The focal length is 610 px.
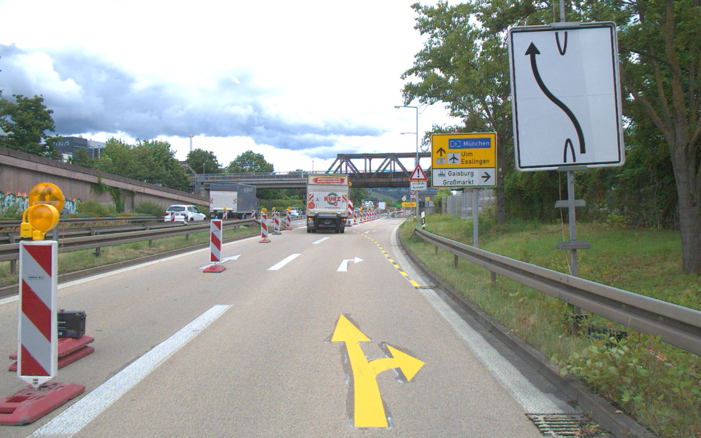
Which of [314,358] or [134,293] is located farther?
[134,293]

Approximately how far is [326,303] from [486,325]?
2.96 meters

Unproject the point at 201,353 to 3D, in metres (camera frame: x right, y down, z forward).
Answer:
(-1.65, 1.41, 6.74)

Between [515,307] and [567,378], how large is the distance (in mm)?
3273

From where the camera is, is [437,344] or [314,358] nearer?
[314,358]

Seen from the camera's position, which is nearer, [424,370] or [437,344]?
[424,370]

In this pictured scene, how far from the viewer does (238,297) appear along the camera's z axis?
11.0 meters

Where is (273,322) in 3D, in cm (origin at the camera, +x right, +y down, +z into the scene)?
(-109, 140, 864)

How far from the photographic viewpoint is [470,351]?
22.7 ft

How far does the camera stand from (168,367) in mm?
6143

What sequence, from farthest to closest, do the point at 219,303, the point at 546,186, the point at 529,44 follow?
1. the point at 546,186
2. the point at 219,303
3. the point at 529,44

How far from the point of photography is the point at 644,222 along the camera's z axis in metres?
22.8

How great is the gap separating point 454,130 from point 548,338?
23442 millimetres

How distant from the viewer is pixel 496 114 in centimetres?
2637

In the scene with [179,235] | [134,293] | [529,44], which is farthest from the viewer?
[179,235]

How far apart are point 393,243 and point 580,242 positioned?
38.1 feet

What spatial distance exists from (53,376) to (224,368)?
1.66 meters

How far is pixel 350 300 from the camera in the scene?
425 inches

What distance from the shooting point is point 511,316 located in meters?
8.09

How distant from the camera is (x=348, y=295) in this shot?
11372mm

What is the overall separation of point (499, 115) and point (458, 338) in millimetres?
24313

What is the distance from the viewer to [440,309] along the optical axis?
9.90m

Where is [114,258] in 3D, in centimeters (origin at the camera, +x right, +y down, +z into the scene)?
(-633, 100, 1643)
